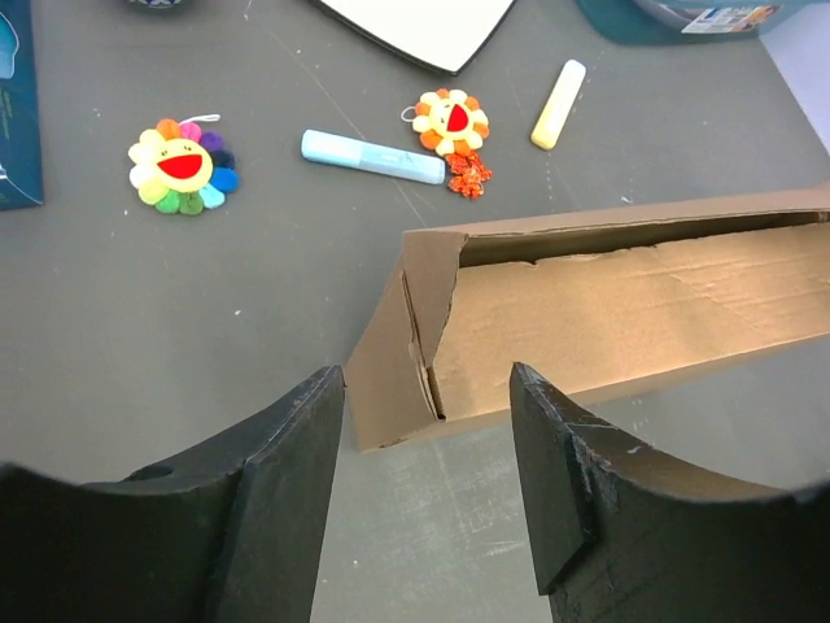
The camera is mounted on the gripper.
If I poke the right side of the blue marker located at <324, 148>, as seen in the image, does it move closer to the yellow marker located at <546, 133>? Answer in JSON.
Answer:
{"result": "no"}
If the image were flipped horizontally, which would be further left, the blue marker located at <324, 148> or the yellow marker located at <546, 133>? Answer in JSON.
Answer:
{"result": "the yellow marker"}
